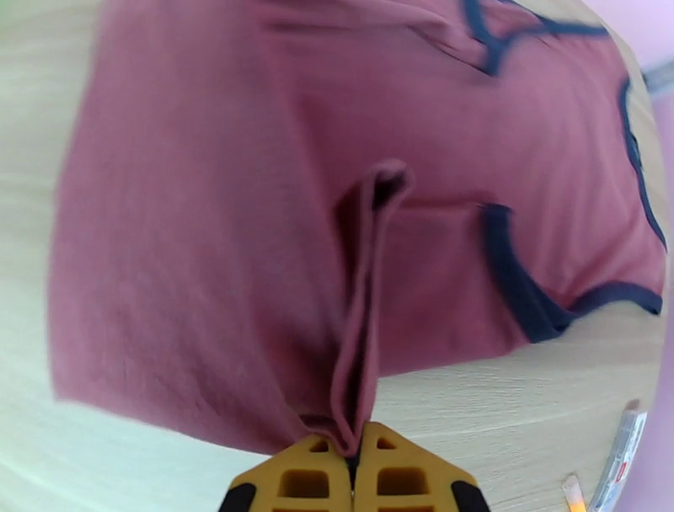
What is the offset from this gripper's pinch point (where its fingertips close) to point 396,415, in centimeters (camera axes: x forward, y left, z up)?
(8.5, -2.3, -3.1)

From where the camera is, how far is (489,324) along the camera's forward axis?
18.7cm

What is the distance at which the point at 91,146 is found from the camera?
0.451 feet

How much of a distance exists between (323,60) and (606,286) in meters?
0.254

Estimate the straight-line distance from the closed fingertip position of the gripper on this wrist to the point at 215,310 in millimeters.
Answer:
87

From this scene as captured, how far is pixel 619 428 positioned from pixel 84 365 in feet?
1.393

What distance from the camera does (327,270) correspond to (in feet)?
0.501

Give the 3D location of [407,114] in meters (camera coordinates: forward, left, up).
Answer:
(0.187, -0.033, 0.086)

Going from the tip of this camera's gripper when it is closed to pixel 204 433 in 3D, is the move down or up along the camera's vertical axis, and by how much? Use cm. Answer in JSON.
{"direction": "down", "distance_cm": 3.1}

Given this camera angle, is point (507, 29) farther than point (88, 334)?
Yes

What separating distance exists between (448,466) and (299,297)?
0.099 metres

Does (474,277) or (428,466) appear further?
(474,277)

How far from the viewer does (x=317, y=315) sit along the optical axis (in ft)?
0.489

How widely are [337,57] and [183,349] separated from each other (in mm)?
173

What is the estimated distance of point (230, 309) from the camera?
0.482 feet

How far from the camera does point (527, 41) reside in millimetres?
225

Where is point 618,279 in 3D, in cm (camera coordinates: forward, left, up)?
(23.4, -23.2, -1.2)

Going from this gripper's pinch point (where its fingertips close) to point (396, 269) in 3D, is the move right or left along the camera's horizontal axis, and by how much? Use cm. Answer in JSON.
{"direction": "right", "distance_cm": 2.1}

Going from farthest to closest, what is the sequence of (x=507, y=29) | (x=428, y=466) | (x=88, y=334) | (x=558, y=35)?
(x=558, y=35)
(x=507, y=29)
(x=88, y=334)
(x=428, y=466)

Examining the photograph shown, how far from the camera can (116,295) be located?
13.7cm

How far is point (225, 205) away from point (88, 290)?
0.081m

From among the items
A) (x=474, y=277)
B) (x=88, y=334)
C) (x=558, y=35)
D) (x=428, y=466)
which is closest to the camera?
(x=428, y=466)

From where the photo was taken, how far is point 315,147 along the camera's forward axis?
0.559 ft

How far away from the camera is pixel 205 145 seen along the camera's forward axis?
0.491ft

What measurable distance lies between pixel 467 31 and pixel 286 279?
218 millimetres

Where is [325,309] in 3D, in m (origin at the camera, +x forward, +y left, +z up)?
(0.149, 0.010, -0.018)

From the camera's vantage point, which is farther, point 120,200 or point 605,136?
point 605,136
